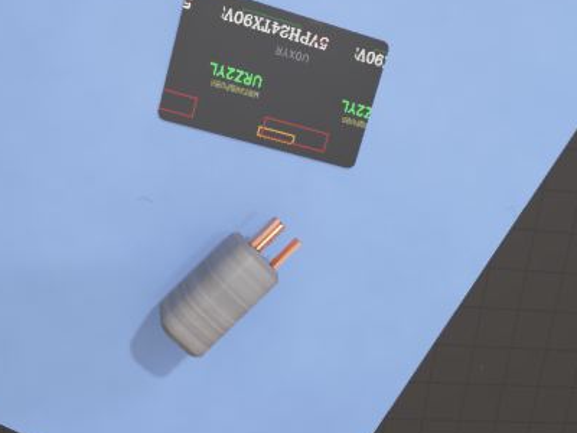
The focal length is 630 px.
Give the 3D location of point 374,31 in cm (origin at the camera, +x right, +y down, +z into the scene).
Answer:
(3.5, -7.6, 26.6)

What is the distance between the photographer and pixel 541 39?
0.285 metres

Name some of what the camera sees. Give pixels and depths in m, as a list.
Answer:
- card [271,77]: 0.259 m
- plug [222,289]: 0.238 m

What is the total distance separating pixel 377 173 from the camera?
10.95 inches

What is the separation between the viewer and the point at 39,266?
0.251 m

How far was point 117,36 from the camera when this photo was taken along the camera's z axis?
0.794ft

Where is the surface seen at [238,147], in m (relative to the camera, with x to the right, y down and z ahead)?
(-0.021, -0.028, 0.261)

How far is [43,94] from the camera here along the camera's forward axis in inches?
9.42

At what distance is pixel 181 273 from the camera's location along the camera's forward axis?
0.871 feet

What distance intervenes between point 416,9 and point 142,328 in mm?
176

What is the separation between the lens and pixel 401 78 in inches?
10.74

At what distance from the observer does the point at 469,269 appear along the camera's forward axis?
0.298 metres

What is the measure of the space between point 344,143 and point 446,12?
68mm

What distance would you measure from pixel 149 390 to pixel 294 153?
0.121 m

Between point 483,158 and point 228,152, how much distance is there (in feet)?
0.375
